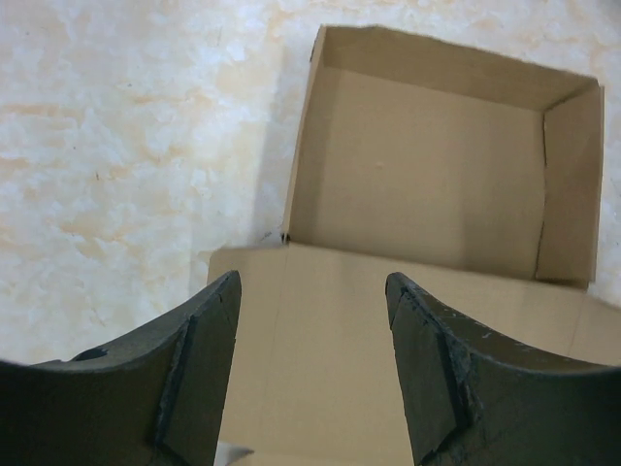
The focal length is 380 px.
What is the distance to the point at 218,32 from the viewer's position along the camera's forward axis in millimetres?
370

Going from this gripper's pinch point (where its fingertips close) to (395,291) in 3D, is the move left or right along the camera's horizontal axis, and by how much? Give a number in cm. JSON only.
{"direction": "right", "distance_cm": 2.8}

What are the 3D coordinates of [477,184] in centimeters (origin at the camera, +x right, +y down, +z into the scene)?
(16.3, -4.9, 37.8)

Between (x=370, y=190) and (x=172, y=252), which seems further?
(x=370, y=190)

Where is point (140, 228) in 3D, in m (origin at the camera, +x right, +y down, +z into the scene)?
(-0.158, -0.004, 0.340)

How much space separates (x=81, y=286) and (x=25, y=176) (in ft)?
0.37

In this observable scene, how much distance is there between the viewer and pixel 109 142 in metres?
0.35

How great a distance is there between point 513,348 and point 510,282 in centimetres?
25.6

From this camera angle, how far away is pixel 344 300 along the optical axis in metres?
0.30

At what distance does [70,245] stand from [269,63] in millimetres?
250

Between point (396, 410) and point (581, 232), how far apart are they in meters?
0.22

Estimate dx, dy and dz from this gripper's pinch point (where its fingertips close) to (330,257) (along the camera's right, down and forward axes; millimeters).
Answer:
(11, -1, 144)

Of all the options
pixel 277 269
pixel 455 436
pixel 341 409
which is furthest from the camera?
pixel 341 409

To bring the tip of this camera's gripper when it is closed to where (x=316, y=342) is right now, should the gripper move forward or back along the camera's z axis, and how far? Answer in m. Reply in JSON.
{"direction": "forward", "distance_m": 0.152}

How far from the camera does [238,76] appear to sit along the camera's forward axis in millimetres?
367

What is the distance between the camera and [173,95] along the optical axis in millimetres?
358

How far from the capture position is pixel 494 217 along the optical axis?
1.233 feet

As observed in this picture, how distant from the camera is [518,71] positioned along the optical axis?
348 millimetres

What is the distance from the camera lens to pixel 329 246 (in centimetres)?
35.5

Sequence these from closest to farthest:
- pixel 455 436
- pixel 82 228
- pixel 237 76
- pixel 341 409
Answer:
pixel 455 436
pixel 341 409
pixel 82 228
pixel 237 76

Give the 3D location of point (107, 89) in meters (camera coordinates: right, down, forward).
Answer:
(-0.195, -0.135, 0.352)

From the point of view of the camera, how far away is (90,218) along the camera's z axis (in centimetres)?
33.6

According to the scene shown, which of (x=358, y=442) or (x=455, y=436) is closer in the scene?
(x=455, y=436)

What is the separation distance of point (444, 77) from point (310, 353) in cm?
28.9

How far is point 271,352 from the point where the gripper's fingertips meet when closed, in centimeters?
17.3

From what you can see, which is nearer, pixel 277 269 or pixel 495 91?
pixel 277 269

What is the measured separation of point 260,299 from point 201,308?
19.1 centimetres
